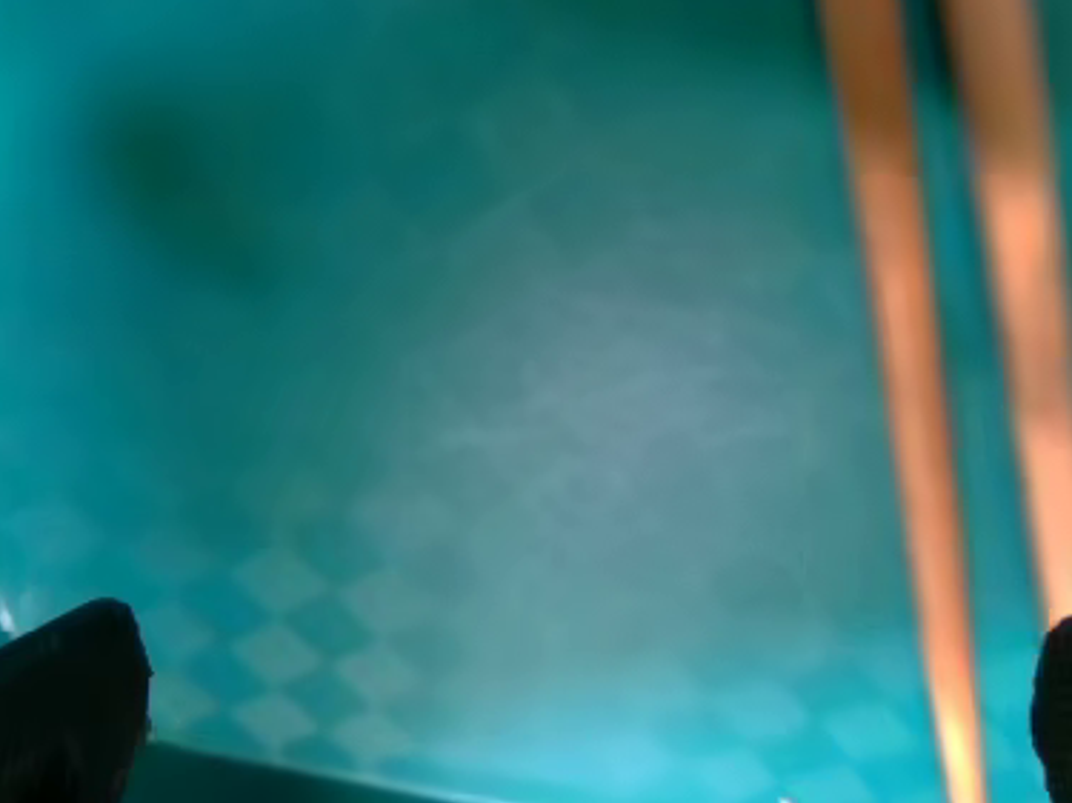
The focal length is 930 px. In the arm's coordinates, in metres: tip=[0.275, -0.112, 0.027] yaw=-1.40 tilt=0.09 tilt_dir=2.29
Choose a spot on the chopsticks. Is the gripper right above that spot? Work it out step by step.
Chopsticks: at (910, 238)
Going straight down, the gripper lands at: (608, 451)
Offset right in the picture ~ 0.034 m
Offset up in the picture ~ 0.034 m
Picture right, in the arm's axes = (cos(yaw), sin(yaw)) = (cos(-1.40), sin(-1.40)) = (0.170, -0.985)
Picture up, in the arm's axes = (-sin(yaw), cos(yaw)) = (0.985, 0.170)
Move = offset right * picture right + offset up * picture up = 0.034 * (0.170, -0.985) + 0.034 * (0.985, 0.170) = (0.039, -0.028) m
Goal = tip + move = (0.275, -0.112) + (0.039, -0.028) = (0.314, -0.140) m
Length of the move = sqrt(0.039**2 + (-0.028)**2) = 0.048 m
Lined up (within 0.02 m)? 0.048 >= 0.02, so no
